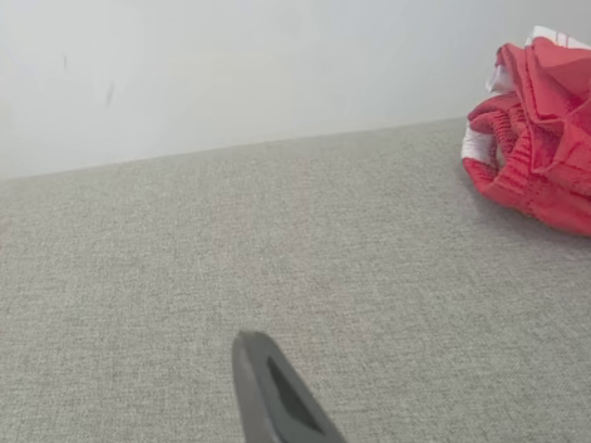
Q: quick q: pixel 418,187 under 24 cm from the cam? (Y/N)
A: N
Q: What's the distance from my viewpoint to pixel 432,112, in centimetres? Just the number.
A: 57.8
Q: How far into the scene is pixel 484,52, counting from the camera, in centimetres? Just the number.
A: 56.0
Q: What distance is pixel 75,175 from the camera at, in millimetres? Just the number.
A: 373
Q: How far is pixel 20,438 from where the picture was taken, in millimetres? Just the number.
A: 179
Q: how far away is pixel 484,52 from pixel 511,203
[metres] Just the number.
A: 0.315
